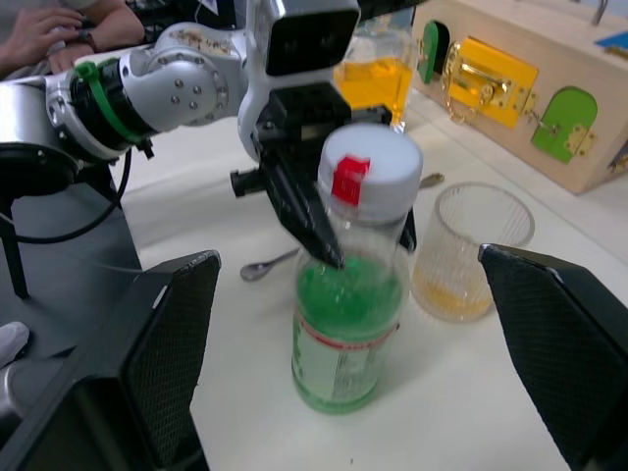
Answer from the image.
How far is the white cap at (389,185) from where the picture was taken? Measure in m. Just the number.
0.134
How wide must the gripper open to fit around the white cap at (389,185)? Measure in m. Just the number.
0.037
